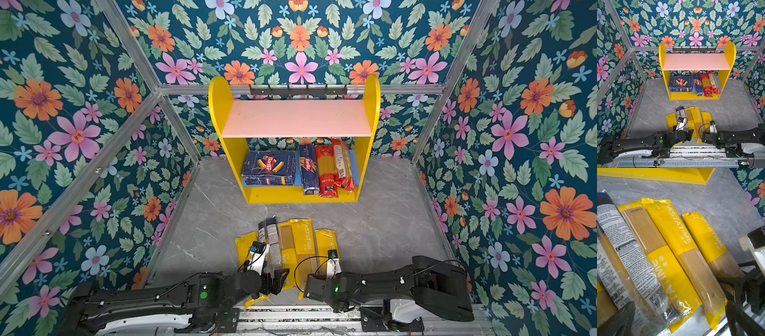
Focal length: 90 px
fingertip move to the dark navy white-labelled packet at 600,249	left 13.0 centimetres, then up 2.4 centimetres, then forward 8.0 centimetres
